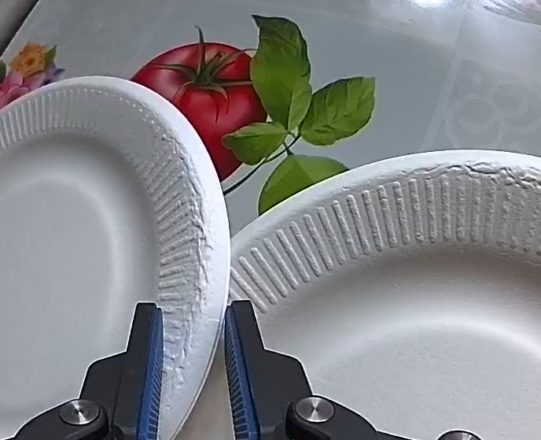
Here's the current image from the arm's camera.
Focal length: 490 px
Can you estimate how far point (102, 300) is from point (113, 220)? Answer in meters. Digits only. 0.028
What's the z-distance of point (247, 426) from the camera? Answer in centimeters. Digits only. 7.9
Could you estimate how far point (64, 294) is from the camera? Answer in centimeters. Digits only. 15.5
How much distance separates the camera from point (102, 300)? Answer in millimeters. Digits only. 148
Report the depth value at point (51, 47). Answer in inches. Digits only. 8.7
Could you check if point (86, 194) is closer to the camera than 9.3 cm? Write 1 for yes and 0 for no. 0
